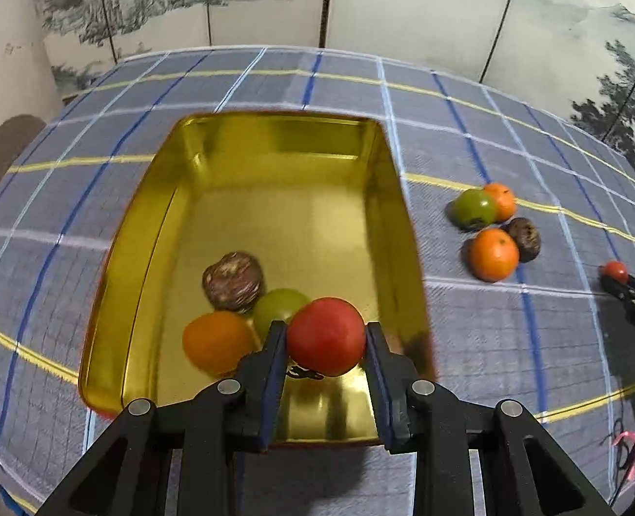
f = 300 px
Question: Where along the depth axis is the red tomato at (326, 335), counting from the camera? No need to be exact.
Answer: 10 centimetres

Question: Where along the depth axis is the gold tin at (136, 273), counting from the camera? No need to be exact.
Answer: 17 centimetres

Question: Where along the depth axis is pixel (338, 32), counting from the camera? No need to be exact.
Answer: 66 centimetres

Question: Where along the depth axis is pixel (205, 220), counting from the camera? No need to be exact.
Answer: 22 centimetres

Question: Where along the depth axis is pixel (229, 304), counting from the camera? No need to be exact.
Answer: 17 centimetres

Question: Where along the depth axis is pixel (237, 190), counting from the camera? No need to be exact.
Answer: 24 centimetres

